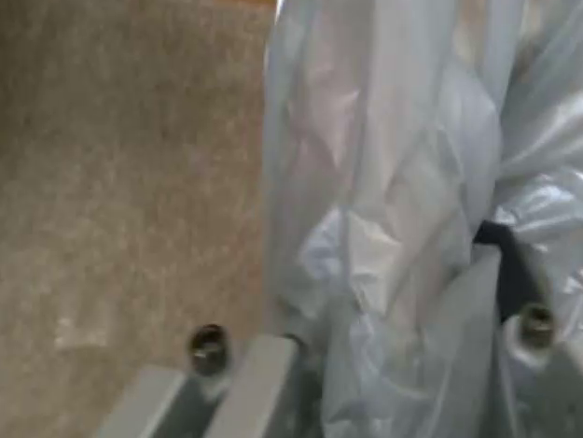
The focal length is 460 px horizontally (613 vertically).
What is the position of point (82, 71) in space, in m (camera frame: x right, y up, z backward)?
(-0.176, 0.094, -0.410)

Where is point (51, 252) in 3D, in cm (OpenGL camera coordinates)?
(-17.5, -1.8, -35.9)

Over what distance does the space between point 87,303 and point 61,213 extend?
0.060m

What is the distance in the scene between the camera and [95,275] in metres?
0.356

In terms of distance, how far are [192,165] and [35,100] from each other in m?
0.134

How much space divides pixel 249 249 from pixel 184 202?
6.0 centimetres

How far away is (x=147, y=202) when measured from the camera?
14.80 inches

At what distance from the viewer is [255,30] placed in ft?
1.427

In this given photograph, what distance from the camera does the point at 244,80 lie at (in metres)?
0.418

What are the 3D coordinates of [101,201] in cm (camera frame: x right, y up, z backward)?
(-14.6, 1.1, -37.4)

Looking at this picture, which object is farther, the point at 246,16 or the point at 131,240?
the point at 246,16

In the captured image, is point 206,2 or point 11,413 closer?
point 11,413

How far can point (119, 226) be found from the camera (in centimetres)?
36.9

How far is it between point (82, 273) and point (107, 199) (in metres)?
0.047

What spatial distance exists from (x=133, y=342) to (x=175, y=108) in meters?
0.151

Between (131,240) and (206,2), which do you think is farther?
(206,2)

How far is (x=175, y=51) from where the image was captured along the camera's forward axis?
1.385 ft

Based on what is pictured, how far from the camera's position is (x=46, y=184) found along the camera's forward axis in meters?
0.376

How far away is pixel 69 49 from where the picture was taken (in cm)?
41.6

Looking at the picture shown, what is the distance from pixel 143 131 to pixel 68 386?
6.18 inches

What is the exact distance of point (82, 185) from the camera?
378mm
